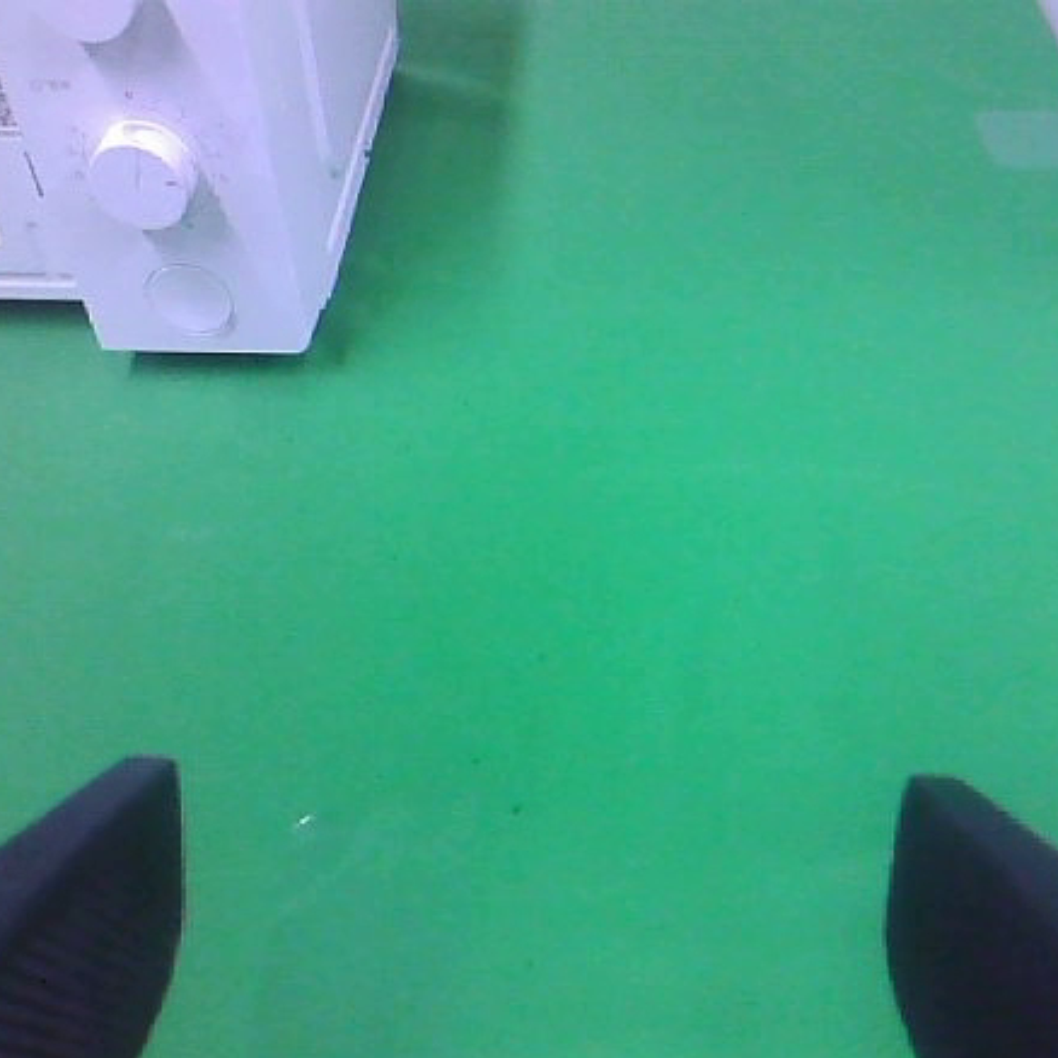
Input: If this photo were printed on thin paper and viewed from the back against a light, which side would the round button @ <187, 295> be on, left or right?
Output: right
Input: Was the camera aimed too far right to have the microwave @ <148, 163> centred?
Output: yes
